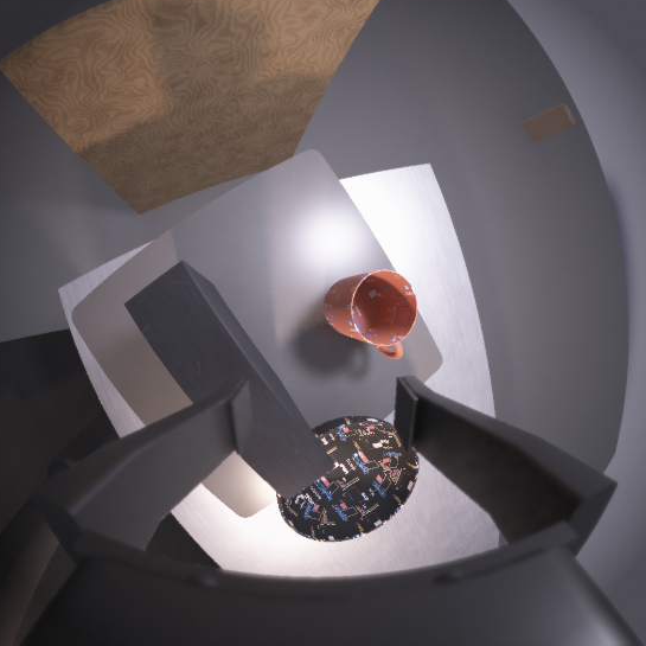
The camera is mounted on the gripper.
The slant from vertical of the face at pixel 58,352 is 0 degrees.
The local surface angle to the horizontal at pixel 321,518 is 61 degrees.
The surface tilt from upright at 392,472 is 30 degrees.
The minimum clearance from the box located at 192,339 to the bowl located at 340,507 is 2.2 inches.
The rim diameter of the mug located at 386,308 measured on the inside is 3.2 inches.
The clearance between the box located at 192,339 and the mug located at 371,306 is 3.8 inches.
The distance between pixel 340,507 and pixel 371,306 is 12.5 inches.
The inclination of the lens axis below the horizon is 72 degrees.
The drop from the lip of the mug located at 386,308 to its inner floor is 3.7 inches.
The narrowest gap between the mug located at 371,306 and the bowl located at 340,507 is 3.1 inches.
